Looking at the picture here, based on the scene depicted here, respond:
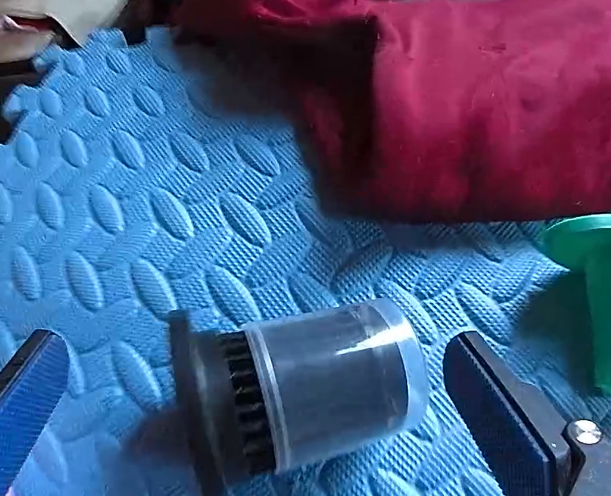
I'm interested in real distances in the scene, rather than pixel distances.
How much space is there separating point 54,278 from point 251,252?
8.5 cm

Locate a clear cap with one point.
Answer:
[294,393]

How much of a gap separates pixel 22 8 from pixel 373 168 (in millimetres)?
364

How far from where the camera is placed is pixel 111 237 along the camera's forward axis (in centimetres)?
17.9

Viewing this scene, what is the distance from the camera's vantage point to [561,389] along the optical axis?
5.74 inches

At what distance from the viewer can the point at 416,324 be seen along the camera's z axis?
0.526 ft

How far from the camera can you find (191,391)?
100 millimetres

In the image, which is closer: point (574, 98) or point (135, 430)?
point (135, 430)

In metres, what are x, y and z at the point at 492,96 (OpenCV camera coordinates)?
(0.080, -0.061, 0.171)

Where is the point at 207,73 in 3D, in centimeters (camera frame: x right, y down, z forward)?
(-5.2, -9.4, 22.9)

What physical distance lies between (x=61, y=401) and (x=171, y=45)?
0.680ft

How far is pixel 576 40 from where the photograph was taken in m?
0.195

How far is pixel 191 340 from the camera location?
10.7 cm

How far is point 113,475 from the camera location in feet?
0.435

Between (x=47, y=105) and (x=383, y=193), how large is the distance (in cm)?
19.7

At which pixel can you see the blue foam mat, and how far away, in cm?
[126,202], 18.8 cm

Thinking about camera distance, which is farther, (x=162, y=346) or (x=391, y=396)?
(x=162, y=346)

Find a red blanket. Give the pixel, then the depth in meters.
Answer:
(514,96), 0.175 meters

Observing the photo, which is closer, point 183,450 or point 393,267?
point 183,450

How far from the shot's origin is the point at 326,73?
201 mm
